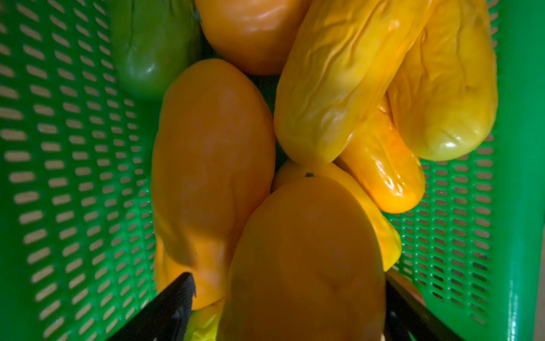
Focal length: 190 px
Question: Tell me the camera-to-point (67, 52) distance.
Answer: 0.114 m

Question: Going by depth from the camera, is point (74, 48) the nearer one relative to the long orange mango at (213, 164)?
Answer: no

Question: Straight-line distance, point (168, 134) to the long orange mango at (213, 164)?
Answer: 0.027 m

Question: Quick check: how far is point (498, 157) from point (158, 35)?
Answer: 0.225 m

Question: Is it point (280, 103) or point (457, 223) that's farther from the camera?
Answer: point (457, 223)

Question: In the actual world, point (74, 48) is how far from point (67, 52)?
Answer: 0.005 m

